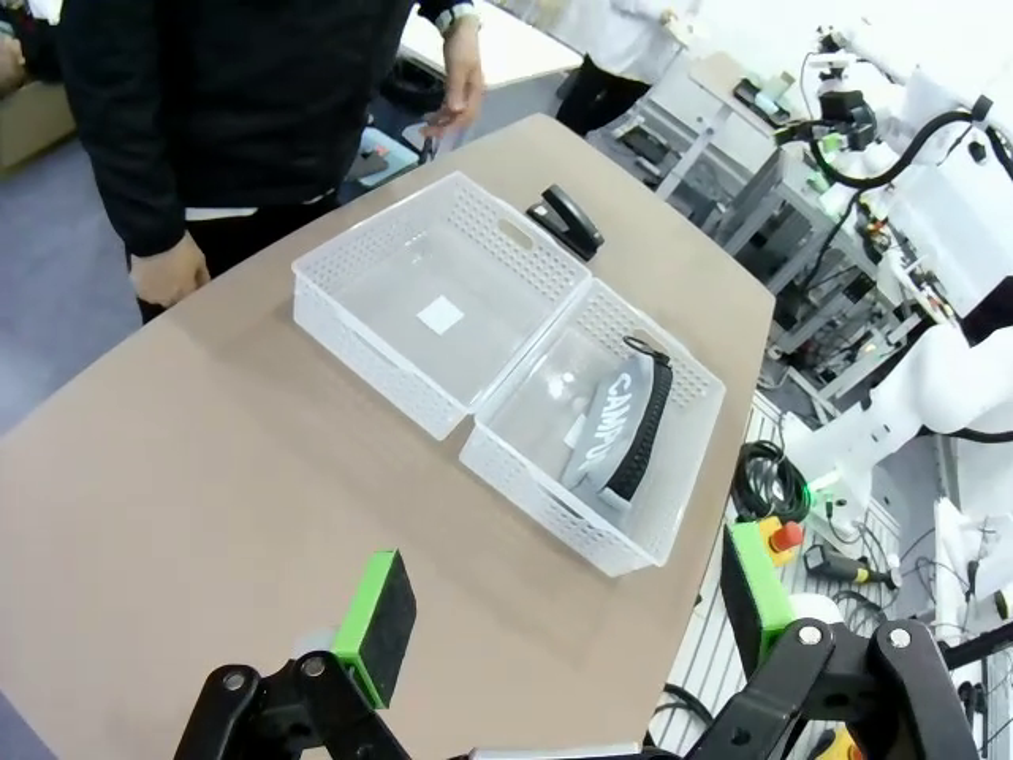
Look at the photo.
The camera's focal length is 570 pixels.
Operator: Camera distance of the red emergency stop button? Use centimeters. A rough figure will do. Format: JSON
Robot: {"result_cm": 75}
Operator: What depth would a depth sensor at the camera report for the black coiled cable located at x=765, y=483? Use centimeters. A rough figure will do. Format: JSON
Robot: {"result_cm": 90}
